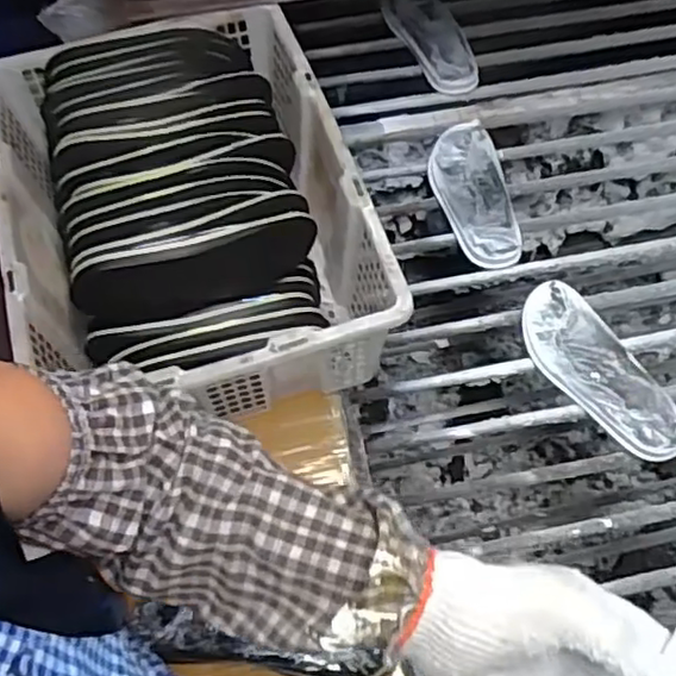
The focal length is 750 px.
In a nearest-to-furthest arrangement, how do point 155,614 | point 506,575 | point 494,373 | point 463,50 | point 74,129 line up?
point 506,575, point 155,614, point 74,129, point 494,373, point 463,50

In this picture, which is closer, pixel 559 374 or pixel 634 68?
pixel 559 374

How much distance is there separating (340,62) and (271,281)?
535 millimetres

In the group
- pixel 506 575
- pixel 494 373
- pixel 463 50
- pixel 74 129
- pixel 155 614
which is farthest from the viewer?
pixel 463 50

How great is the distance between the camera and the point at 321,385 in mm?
808

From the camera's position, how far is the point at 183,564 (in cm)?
45.1

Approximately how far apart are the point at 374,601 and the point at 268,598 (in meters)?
0.076

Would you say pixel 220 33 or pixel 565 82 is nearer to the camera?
pixel 220 33

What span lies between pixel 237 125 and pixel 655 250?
55.3 centimetres

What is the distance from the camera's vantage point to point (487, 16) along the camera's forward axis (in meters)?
1.203

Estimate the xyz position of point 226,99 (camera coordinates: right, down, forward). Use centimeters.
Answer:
(-12.1, -26.0, 81.6)

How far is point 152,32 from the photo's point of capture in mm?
882

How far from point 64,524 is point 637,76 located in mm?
1088

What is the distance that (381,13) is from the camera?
1183mm

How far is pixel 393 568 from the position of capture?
412mm

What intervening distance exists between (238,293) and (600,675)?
1.544 ft

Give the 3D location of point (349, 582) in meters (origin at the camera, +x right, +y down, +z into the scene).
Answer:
(0.006, 0.141, 0.433)

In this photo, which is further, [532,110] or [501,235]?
[532,110]

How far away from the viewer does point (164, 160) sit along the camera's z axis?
0.759m

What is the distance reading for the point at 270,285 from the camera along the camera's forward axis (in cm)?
77.0

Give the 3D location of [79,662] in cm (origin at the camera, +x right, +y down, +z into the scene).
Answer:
(-11.6, 14.5, 33.4)

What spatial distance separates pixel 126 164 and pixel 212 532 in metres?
0.450

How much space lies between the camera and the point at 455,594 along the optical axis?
0.411 m
